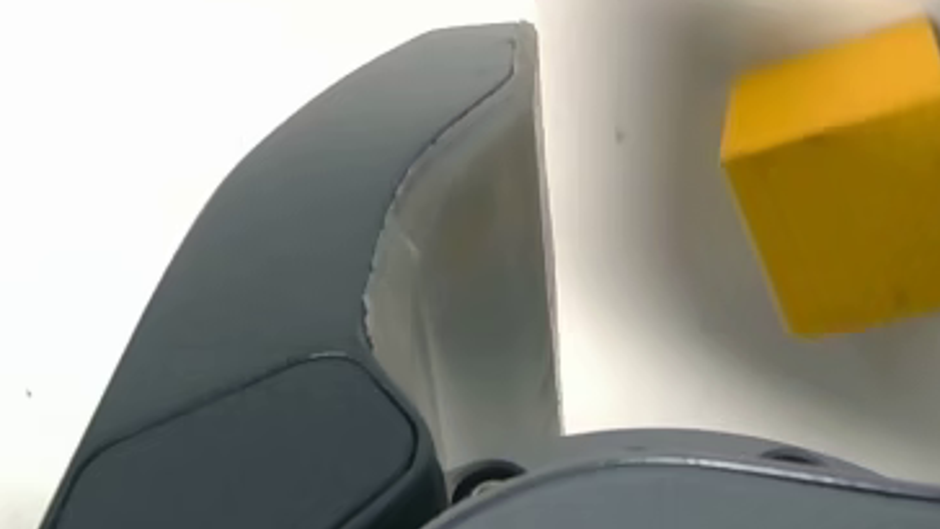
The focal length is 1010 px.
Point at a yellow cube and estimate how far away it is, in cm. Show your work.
Location: (861, 176)
Edges: (816, 53), (900, 319)
Span in the image = √((900 - 816)² + (319 - 53)²) = 279 px
Physical span ≈ 5.3 cm
Distance from the camera = focal length × physical span / span in the image = 1010 × 5.3 / 279 = 19.2 cm
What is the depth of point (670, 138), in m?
0.222
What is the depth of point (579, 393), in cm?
25.6
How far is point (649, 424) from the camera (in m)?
0.256
